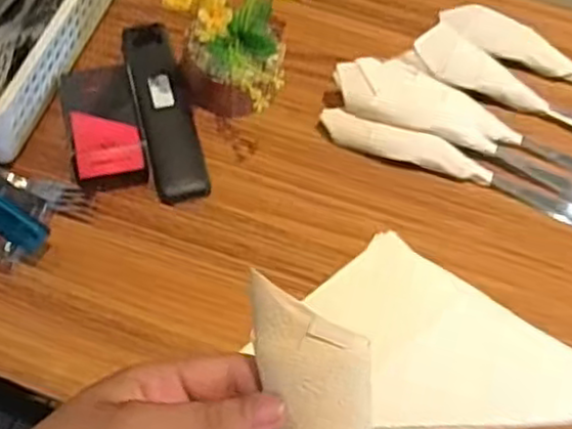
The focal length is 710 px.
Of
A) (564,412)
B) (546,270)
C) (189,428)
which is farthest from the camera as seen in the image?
(546,270)

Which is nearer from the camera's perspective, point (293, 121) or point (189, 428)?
point (189, 428)

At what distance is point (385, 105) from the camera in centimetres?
55.5

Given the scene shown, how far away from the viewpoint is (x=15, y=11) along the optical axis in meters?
0.579

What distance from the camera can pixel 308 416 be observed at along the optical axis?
11.69 inches

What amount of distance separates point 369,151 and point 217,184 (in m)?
0.125

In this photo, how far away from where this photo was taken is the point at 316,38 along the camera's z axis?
0.642 metres

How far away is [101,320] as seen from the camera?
19.70 inches

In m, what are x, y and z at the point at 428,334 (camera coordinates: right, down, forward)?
(0.100, 0.085, 0.517)

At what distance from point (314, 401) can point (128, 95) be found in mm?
341

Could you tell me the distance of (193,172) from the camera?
21.64 inches

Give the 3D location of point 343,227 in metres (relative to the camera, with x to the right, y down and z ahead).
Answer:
(0.043, 0.010, 0.545)

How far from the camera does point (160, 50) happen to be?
583 millimetres

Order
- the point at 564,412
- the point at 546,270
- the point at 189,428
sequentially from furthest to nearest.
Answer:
the point at 546,270 → the point at 564,412 → the point at 189,428

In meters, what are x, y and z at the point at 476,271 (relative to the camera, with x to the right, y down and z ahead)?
(0.139, 0.041, 0.535)

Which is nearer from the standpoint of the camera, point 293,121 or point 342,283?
point 342,283

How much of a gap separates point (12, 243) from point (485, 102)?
39.0 cm

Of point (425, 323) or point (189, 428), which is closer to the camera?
point (189, 428)

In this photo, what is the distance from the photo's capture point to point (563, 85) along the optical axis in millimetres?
621

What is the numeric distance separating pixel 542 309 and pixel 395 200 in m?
0.130

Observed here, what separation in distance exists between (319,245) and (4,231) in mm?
230

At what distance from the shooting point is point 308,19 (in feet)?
2.117

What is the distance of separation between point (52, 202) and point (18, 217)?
29mm
